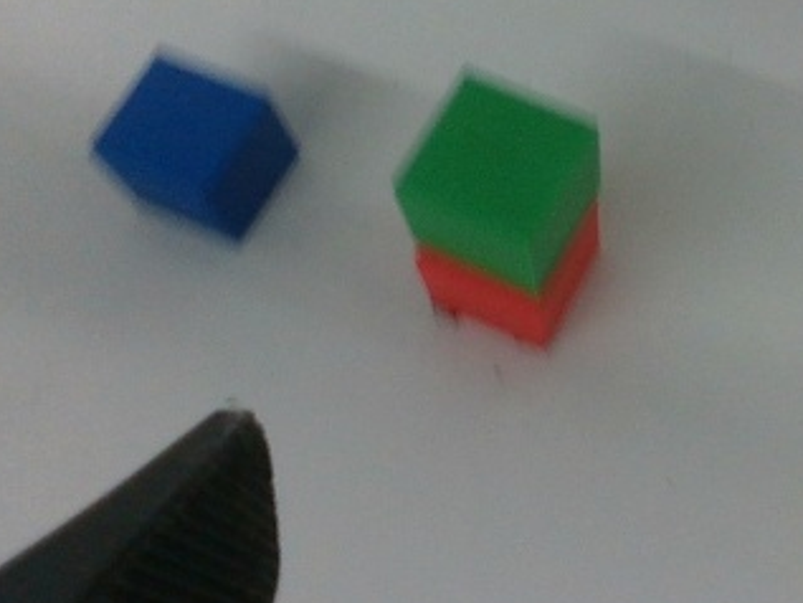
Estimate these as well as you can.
Q: How wide must the gripper open to fit around the blue cube located at 196,145? In millimeters, please. Just the number.
A: 65
